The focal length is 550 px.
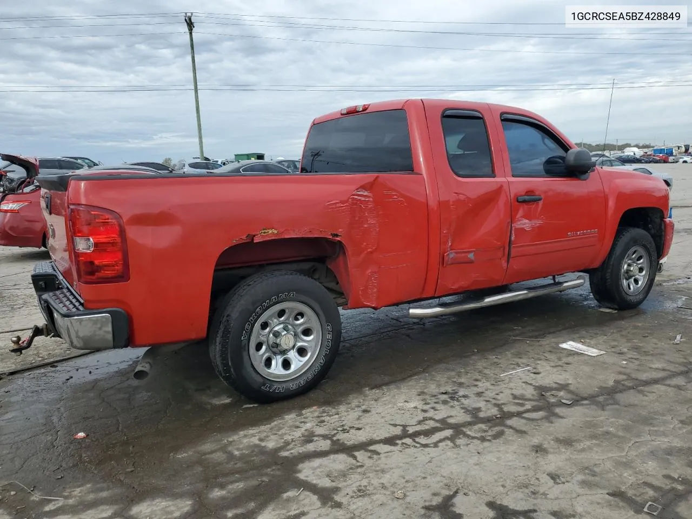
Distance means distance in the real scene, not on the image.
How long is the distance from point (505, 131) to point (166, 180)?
296 centimetres

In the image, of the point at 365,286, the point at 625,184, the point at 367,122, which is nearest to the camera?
the point at 365,286

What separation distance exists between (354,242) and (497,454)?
1.58 metres

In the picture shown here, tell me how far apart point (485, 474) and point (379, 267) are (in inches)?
62.0

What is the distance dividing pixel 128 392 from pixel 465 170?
3032 mm

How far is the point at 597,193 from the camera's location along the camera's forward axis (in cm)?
516

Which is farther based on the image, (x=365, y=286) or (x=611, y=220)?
(x=611, y=220)

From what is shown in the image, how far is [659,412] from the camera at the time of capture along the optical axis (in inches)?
134

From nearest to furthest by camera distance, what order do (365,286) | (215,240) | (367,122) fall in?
(215,240), (365,286), (367,122)

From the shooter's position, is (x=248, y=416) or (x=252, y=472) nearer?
(x=252, y=472)

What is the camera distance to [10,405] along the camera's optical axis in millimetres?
3746

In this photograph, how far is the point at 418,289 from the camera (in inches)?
161

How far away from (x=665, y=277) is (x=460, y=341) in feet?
13.7

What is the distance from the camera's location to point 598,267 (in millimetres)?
5562

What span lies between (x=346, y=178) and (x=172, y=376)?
204 cm

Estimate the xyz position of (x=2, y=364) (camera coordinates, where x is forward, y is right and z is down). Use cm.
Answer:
(460, -288, 88)

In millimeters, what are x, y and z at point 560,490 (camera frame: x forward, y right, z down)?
(2584, 1012, 1091)

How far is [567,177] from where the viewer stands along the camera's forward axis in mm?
4996

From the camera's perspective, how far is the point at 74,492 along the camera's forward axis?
8.79 feet

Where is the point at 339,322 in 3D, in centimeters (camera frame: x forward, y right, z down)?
(378, -4, 43)

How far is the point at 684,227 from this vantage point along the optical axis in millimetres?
12172

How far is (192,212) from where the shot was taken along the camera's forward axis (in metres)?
3.09

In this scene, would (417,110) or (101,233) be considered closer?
(101,233)
